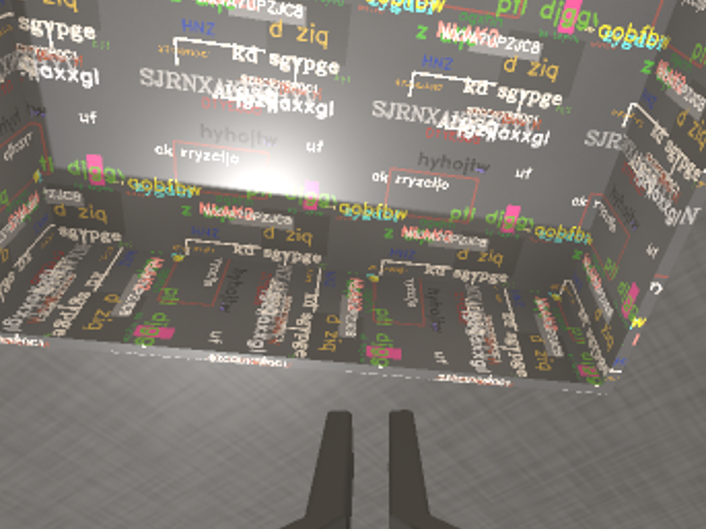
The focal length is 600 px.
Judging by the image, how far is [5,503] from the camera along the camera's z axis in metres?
0.366

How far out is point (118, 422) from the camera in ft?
1.062

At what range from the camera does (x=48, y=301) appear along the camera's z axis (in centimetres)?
22.6

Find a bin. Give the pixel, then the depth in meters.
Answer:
(334, 93), 0.214 meters

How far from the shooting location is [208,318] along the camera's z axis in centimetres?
22.7

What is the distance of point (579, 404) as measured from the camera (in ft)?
1.004

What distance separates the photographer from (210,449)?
33.4 centimetres

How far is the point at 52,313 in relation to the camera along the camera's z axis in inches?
8.69

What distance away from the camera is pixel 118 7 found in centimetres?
20.1
